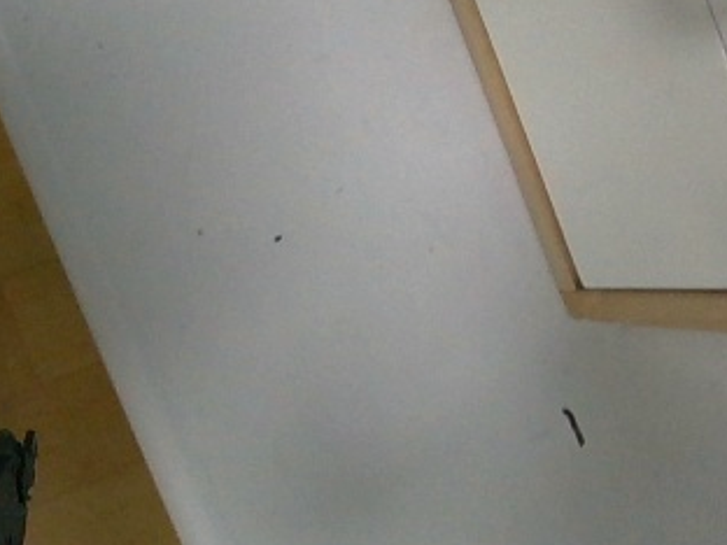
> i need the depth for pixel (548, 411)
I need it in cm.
~34.4 cm
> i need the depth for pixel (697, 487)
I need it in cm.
~36.6 cm
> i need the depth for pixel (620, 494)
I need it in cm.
~35.4 cm
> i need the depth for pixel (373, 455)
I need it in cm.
~32.1 cm
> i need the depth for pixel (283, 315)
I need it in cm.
~31.1 cm
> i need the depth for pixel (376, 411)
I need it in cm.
~32.2 cm
